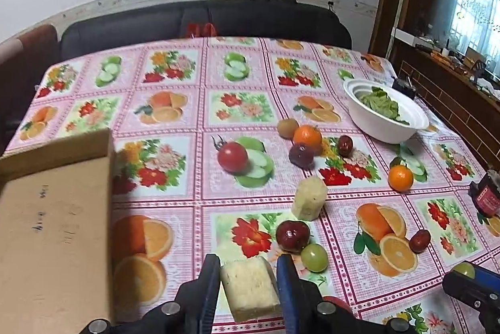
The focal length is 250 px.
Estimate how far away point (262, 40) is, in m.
0.461
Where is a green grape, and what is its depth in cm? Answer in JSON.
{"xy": [314, 257], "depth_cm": 18.9}
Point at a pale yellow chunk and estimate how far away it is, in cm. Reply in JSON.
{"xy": [247, 281], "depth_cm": 11.3}
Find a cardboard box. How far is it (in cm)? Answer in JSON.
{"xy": [56, 292], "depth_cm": 15.2}
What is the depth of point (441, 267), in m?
0.199
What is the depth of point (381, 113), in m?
0.309
